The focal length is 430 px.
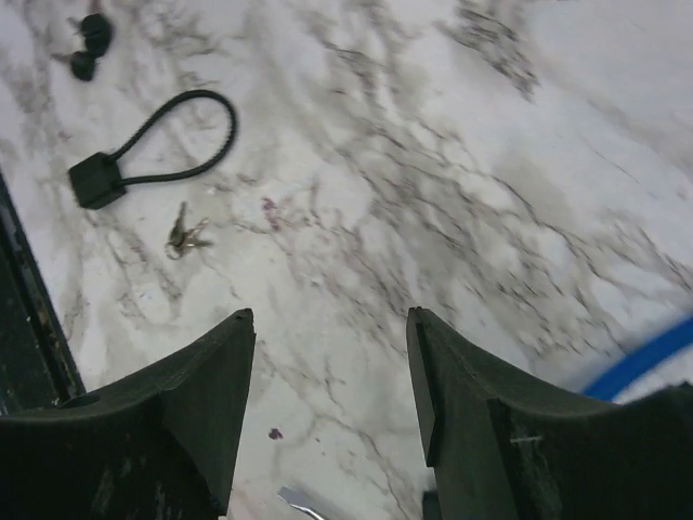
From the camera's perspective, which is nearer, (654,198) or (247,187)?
(654,198)

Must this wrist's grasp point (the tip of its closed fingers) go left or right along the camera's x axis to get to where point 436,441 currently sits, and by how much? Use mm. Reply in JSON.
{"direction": "right", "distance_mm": 27}

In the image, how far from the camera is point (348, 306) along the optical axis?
10.47 inches

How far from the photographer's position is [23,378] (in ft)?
1.167

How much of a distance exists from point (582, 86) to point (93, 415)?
0.260 m

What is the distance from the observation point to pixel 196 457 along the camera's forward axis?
0.301ft

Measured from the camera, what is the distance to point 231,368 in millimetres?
120

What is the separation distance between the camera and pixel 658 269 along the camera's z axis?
214 millimetres

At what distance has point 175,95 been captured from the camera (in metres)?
0.310

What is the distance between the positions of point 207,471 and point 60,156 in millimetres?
349

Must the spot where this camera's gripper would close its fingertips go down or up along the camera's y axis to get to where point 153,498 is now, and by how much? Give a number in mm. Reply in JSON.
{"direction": "down", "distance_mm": 21}

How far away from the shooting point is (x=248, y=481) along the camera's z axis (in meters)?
0.286

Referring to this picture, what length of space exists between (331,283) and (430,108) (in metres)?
0.121

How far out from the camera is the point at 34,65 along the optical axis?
357 millimetres

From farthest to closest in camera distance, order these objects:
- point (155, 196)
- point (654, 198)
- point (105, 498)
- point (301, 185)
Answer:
point (155, 196), point (301, 185), point (654, 198), point (105, 498)

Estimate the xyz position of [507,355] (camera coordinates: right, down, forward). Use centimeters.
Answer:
(8.8, 5.2, 23.6)

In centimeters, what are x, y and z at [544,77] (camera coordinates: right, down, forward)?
(10.7, -10.3, 23.3)

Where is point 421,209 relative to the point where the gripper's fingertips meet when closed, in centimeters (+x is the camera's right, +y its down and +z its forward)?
(4.9, -5.1, 10.4)

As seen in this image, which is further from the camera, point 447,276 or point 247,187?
point 247,187

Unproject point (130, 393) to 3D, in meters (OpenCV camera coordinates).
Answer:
(-0.042, 0.025, 0.080)

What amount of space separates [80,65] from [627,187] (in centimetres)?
39.3

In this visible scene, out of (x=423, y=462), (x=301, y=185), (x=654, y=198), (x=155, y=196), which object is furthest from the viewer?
(x=155, y=196)

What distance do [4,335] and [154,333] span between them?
0.163 meters

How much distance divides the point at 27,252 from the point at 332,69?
0.995 ft

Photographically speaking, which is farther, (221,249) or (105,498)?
(221,249)

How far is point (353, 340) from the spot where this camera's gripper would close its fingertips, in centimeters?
11.9

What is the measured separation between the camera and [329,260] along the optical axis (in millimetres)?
270
